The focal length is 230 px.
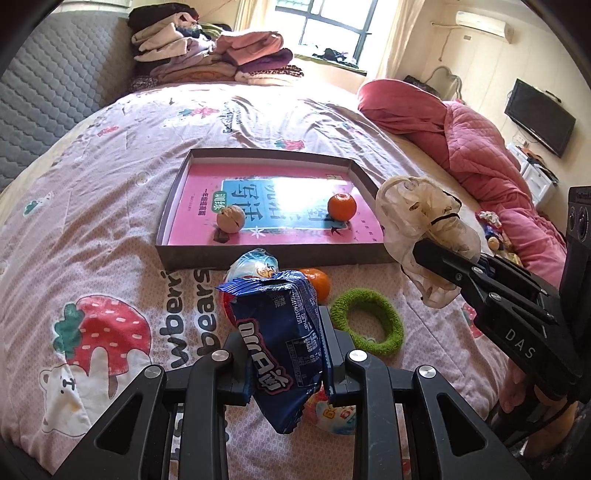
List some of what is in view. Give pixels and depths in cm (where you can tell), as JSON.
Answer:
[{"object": "walnut", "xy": [231, 219], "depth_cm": 24.3}, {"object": "green hair tie", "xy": [368, 321]}, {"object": "loose tangerine", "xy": [320, 283], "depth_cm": 20.5}, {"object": "blue snack packet", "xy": [283, 340], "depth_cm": 8.0}, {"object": "bedsheet", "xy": [111, 207], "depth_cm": 24.3}]

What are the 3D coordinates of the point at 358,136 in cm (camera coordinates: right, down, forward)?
(19.5, -34.2, 58.7)

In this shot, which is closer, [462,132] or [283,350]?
[283,350]

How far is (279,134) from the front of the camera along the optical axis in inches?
19.36

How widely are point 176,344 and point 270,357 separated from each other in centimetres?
12.9

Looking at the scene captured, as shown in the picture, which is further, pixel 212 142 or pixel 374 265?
pixel 212 142

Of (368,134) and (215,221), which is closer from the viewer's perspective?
(215,221)

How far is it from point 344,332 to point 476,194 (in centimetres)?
80.6

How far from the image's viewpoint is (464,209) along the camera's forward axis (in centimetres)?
48.8

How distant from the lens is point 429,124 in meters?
0.68

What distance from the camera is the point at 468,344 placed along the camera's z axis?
21.6cm

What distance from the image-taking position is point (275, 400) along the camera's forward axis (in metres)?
0.08

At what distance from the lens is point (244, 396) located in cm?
6.5

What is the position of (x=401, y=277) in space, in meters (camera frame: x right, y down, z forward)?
(0.140, 0.030, 0.268)

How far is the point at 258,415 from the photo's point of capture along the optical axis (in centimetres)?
14.4

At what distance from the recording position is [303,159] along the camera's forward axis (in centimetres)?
39.4

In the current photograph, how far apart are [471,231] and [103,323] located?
0.988 feet

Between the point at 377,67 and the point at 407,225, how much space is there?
10.308 ft
